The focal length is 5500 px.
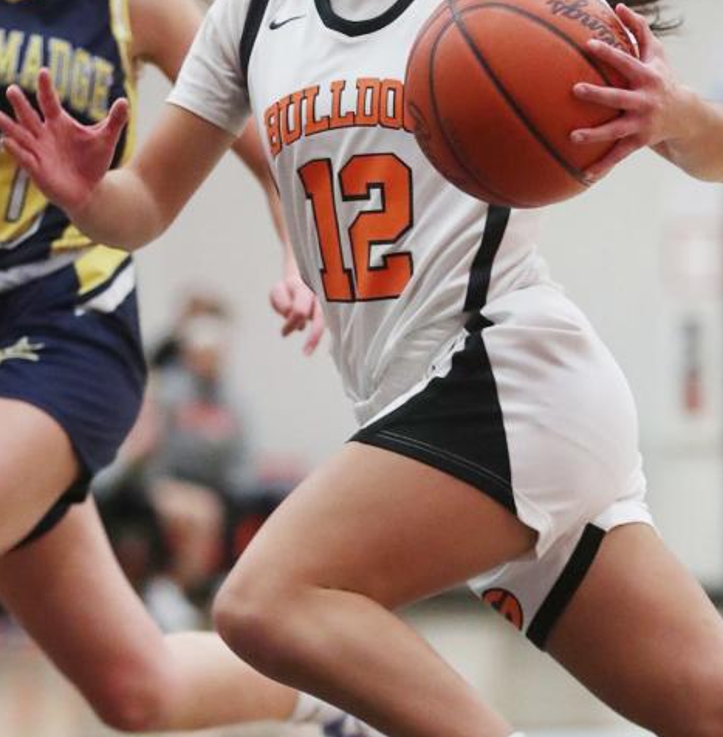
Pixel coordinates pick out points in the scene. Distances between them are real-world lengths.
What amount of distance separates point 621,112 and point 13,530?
193 cm

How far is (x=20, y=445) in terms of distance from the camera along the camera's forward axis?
7.58 metres

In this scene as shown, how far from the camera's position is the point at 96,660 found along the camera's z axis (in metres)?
8.15

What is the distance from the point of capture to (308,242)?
637 cm

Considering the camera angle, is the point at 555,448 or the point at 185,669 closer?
the point at 555,448

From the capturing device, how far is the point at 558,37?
588cm

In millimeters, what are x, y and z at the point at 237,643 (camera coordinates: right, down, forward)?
(-135, 298, 5977)

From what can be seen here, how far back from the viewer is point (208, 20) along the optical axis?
674 cm

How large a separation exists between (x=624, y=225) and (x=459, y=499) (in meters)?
21.6

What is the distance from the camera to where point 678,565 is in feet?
20.4

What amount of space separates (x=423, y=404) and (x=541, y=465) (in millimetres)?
160

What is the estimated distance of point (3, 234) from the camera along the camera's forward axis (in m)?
7.98

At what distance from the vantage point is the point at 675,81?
6015mm

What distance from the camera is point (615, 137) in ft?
19.2

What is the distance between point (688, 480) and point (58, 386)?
20.0m

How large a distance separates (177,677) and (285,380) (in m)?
20.0

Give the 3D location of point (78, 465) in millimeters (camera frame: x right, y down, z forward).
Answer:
(-401, 137, 7795)

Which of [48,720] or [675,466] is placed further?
[675,466]

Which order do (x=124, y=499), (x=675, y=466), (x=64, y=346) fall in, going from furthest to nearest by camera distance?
1. (x=675, y=466)
2. (x=124, y=499)
3. (x=64, y=346)

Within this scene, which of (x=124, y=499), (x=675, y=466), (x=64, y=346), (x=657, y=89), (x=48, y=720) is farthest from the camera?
(x=675, y=466)

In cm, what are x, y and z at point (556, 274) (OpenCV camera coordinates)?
(96, -46, 2717)

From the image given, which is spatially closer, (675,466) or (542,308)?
(542,308)

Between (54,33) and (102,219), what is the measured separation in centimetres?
141
